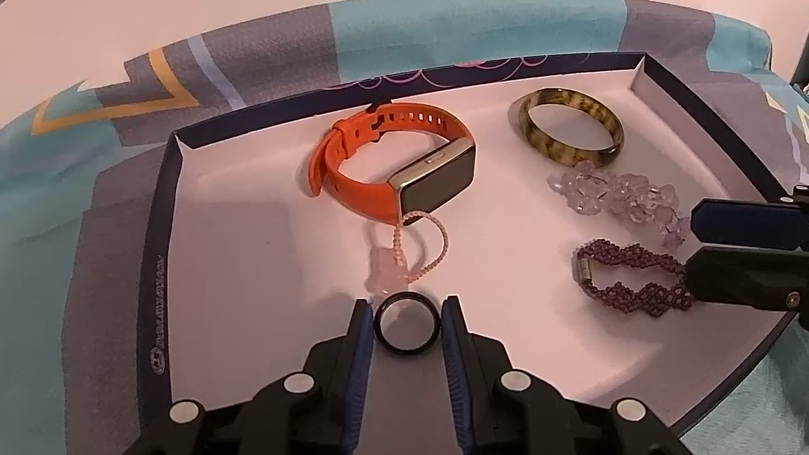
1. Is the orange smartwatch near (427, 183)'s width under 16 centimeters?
Yes.
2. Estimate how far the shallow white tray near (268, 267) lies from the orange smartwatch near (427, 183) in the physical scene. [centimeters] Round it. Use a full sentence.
The distance from the orange smartwatch near (427, 183) to the shallow white tray near (268, 267) is 7 centimeters.
